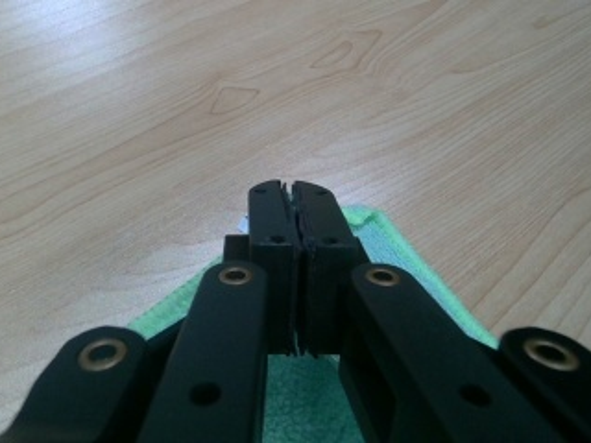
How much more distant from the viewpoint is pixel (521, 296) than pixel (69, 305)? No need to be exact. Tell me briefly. Depth-wise, pixel (521, 296) exceeds pixel (69, 305) by 2 inches.
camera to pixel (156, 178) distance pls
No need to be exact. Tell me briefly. Pixel (156, 178) appears at a camera distance of 7 inches.
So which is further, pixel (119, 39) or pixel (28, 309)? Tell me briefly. For pixel (119, 39) versus pixel (28, 309), the deeper object is pixel (119, 39).
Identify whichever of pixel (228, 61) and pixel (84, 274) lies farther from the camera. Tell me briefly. Between pixel (228, 61) and pixel (84, 274), the greater distance from the camera belongs to pixel (228, 61).
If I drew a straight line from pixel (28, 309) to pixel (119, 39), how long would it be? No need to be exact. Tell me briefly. A string stretched from pixel (28, 309) to pixel (119, 39) would measure 6 inches.
